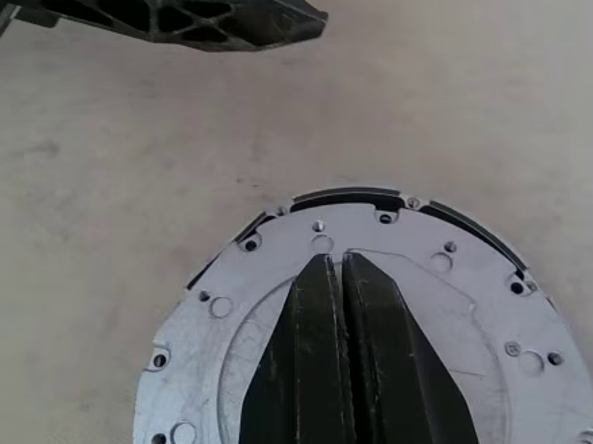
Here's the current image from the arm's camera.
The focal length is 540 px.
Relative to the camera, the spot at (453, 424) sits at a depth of 0.066 m.
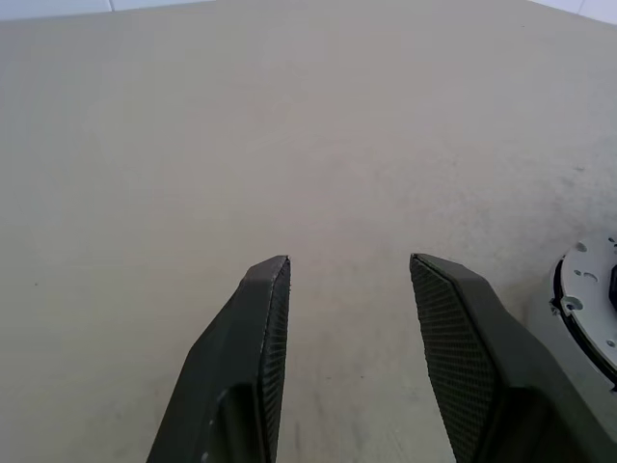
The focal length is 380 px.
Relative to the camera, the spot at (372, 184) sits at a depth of 0.248 m.
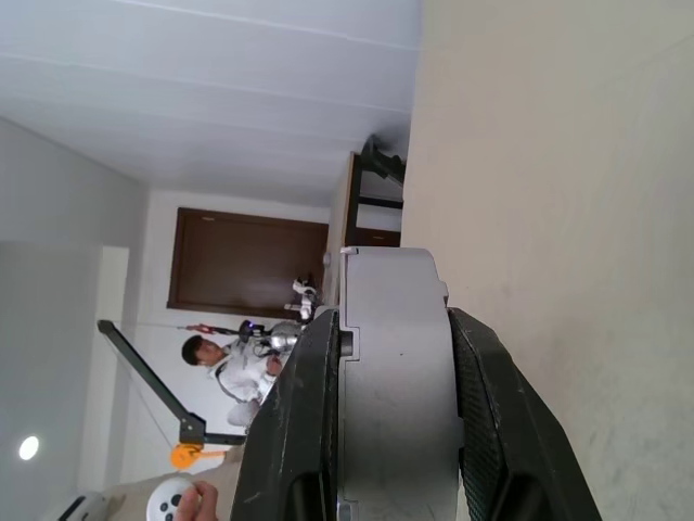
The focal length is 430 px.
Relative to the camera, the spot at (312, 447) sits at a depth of 0.062 m.
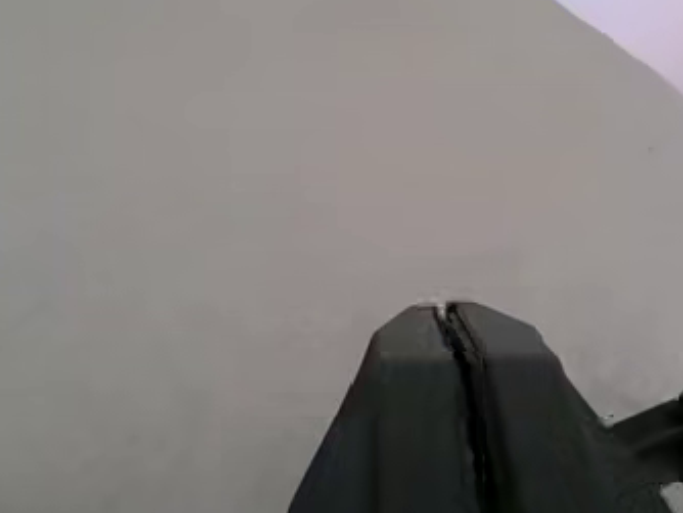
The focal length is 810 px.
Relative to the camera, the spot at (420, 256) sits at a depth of 0.295 m.
